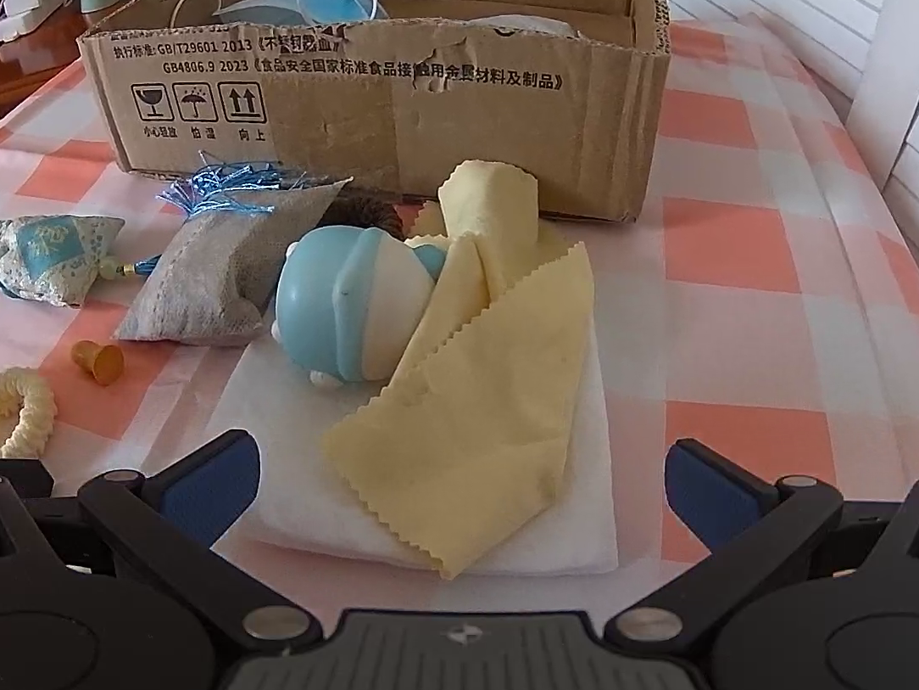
camera depth of the blue-and-white round toy at pixel [351, 299]: 6 inches
the white cloth at pixel [304, 506] depth (from camera): 6 inches
